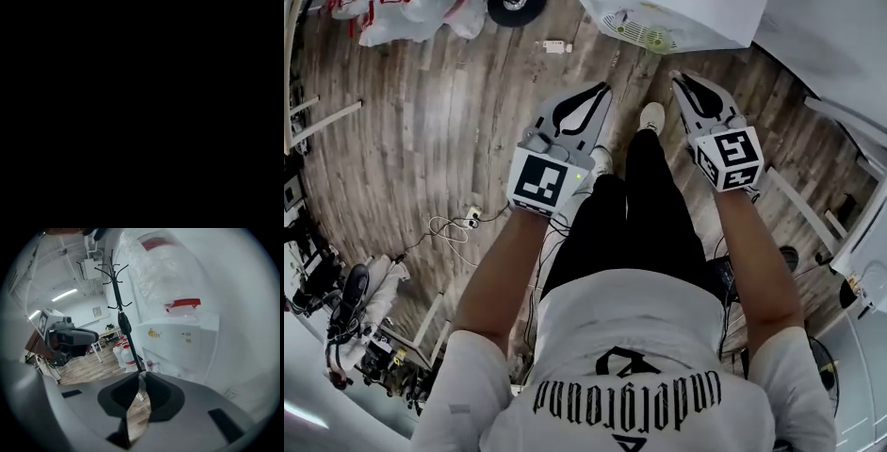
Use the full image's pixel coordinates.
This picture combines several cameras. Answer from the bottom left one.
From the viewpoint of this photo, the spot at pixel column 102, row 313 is 3542 millimetres away.
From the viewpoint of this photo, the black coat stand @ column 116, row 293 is 606 millimetres away.
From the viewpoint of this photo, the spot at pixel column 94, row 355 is 2209 millimetres away.
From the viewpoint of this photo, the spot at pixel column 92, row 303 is 3149 millimetres away.
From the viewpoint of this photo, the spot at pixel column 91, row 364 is 1651 millimetres away.
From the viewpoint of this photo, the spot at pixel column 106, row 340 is 3539 millimetres away.
